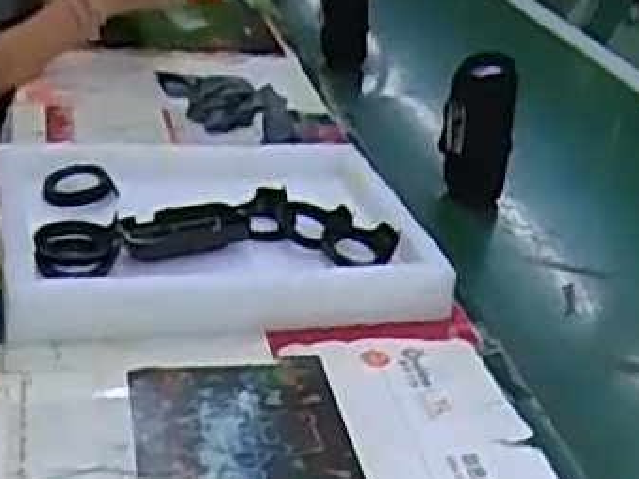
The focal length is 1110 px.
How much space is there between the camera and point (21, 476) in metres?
0.682

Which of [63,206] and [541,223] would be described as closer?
[63,206]

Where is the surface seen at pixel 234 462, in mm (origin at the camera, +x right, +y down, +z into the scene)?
(-55, 145, 723)

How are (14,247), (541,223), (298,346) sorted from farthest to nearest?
(541,223) → (14,247) → (298,346)

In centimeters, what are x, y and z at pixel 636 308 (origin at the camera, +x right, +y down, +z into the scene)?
(41.4, 9.0, 143.3)

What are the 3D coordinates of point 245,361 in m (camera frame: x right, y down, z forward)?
(-0.056, 0.092, 0.842)

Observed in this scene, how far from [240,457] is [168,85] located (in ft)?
2.346

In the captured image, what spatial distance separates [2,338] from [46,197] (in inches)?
8.27

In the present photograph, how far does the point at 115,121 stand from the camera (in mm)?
1388

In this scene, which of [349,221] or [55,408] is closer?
[55,408]

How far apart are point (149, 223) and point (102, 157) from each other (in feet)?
0.478

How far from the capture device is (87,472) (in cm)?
69.0

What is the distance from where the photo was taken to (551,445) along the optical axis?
2.513 ft

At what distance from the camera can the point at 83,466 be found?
2.279 feet

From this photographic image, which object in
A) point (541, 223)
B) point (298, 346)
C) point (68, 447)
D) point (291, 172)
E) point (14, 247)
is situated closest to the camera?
point (68, 447)

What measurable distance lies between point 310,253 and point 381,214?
8.5cm

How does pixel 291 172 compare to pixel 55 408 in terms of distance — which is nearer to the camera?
pixel 55 408

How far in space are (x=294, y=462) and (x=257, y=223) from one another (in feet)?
0.978

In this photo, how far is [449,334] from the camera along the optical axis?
0.897 m

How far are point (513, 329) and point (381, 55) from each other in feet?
5.964

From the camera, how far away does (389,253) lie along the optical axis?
957 mm

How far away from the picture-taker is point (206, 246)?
95.4 cm

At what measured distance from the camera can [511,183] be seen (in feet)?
3.951
